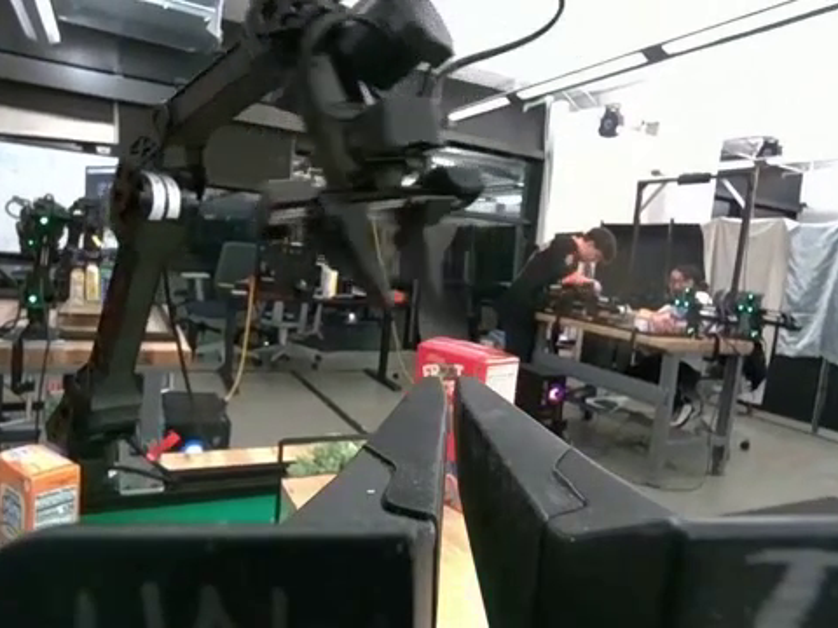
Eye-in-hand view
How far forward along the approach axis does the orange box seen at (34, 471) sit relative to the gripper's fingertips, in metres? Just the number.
0.253
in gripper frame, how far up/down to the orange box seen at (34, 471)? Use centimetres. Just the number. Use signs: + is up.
-20.0
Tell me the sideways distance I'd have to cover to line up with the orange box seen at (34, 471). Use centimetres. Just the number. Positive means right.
-28.8
